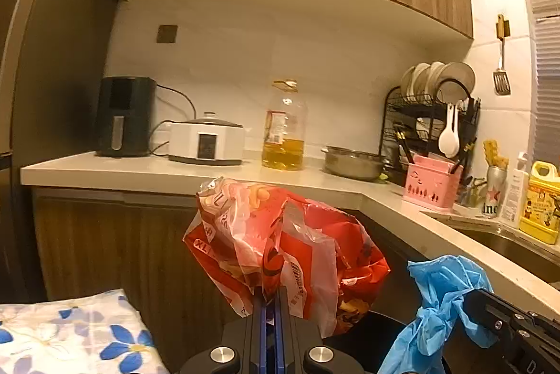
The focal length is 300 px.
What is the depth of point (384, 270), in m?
0.15
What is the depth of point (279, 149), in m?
1.06
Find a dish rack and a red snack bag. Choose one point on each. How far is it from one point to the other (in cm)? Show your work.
Dish rack: at (403, 112), depth ≈ 118.0 cm
Red snack bag: at (252, 235), depth ≈ 12.7 cm
Difference in the image plane ≈ 80.8 cm
Depth difference = 118.0 − 12.7 = 105.3 cm
Distance = √(difference in the image plane² + depth difference²) = √(80.8² + 105.3²) = 132.7 cm
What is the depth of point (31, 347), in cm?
27.6
